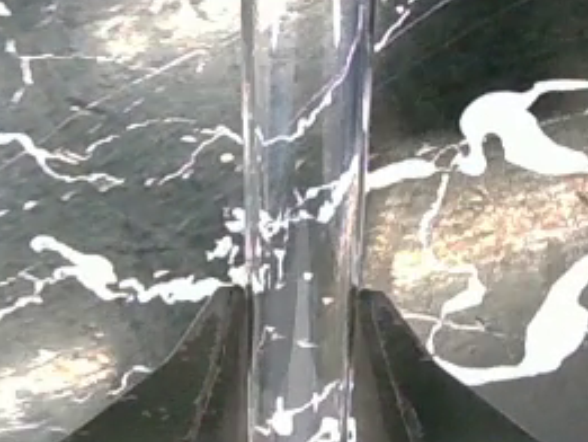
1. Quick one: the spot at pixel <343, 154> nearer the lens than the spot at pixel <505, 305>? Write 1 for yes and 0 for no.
1
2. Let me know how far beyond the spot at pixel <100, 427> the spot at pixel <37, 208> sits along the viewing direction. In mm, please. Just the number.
114
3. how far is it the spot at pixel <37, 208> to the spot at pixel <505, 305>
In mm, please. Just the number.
107
